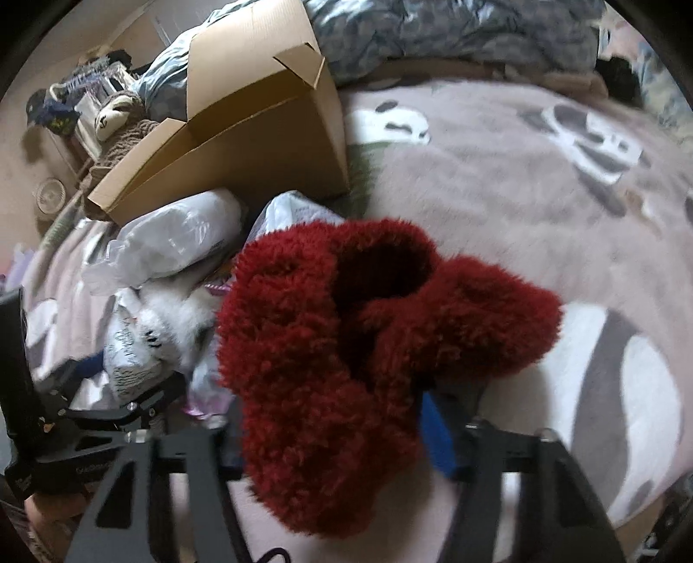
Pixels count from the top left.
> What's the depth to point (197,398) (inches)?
about 5.9 in
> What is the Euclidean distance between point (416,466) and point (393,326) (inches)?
about 3.3 in
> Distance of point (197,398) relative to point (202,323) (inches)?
about 2.1 in
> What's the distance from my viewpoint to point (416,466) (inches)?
about 4.7 in
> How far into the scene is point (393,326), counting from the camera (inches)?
about 3.8 in
